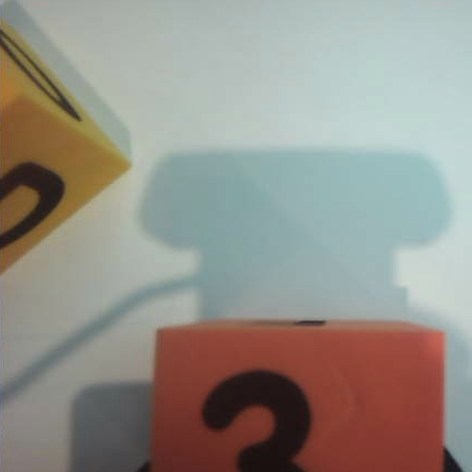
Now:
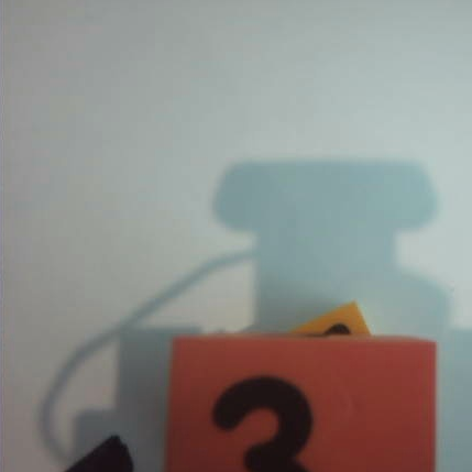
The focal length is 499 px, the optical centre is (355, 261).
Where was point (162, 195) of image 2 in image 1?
out of view
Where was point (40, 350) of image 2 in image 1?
out of view
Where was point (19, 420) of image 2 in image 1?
out of view
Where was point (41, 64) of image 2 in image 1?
out of view
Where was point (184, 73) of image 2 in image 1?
out of view
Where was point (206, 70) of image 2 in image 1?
out of view
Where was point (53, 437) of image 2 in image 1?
out of view
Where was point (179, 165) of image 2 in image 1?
out of view
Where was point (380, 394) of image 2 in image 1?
moved
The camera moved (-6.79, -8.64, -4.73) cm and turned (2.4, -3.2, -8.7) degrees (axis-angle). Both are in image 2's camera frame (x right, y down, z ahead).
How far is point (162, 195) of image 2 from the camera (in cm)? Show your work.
Same point in image 1: out of view, so can't triangulate
Depth by eye ≈ 20.1 cm
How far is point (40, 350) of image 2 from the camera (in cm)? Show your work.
Same point in image 1: out of view, so can't triangulate
Depth by eye ≈ 19.5 cm
